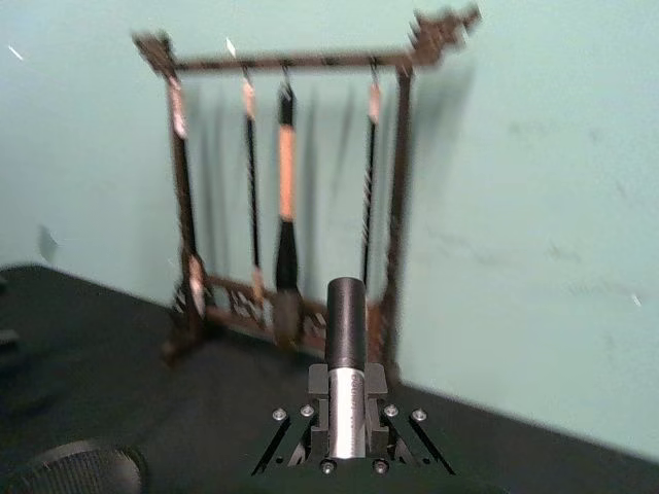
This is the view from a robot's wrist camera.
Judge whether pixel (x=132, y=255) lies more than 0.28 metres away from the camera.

Yes

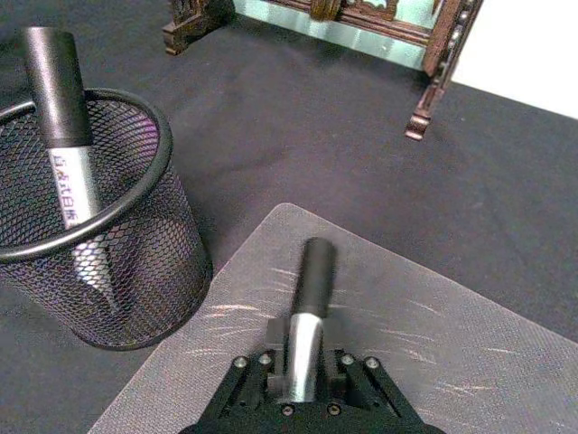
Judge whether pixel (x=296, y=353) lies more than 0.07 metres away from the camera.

Yes

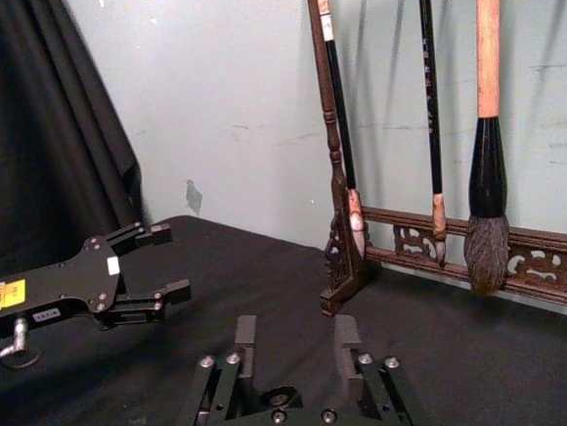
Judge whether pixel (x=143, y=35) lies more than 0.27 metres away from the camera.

Yes

